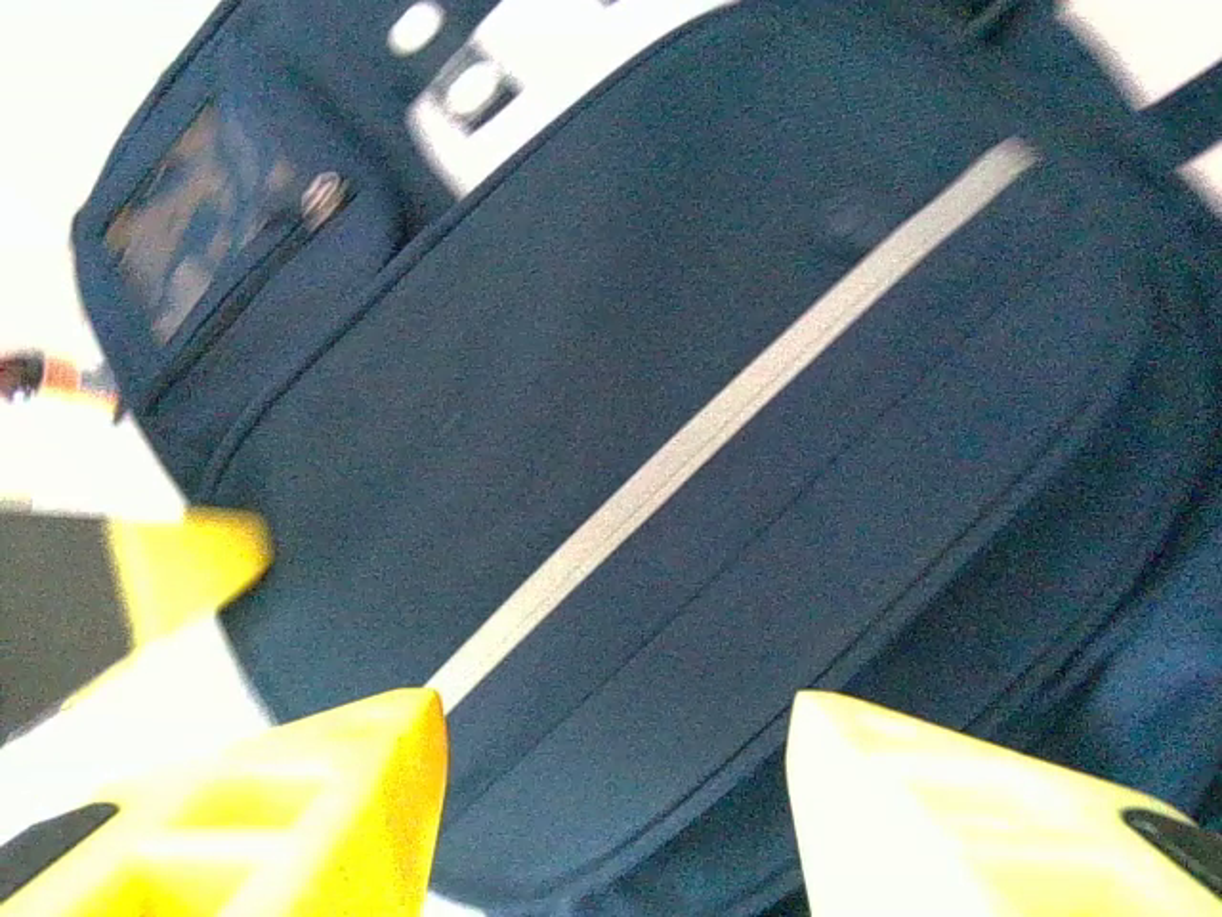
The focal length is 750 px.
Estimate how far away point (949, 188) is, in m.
0.162
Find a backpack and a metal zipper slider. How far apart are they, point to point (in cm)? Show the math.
Backpack: pixel (694, 373), depth ≈ 18.3 cm
Metal zipper slider: pixel (325, 195), depth ≈ 26.0 cm
Difference across the image ≈ 13.9 cm
Depth difference = 26.0 - 18.3 = 7.7 cm
Straight-line distance = √(difference across the image² + depth difference²) = √(13.9² + 7.7²) = 15.9 cm
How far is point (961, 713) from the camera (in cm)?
15.2
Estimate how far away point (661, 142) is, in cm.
19.8
